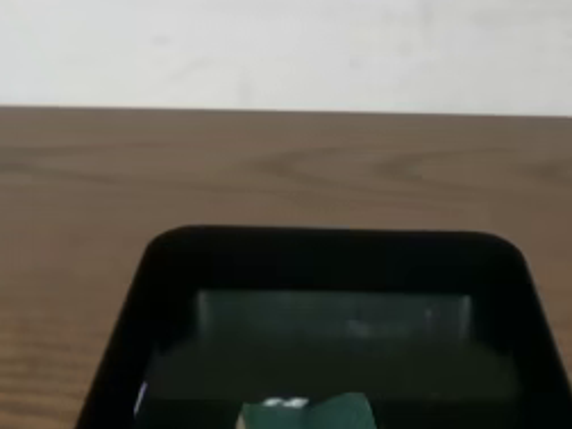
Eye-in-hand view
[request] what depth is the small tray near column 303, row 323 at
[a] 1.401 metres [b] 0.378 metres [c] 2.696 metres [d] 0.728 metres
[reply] b
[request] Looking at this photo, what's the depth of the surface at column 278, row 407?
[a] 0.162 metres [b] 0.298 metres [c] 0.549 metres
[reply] b
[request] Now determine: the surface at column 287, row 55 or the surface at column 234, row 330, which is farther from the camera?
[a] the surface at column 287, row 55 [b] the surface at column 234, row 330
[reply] a
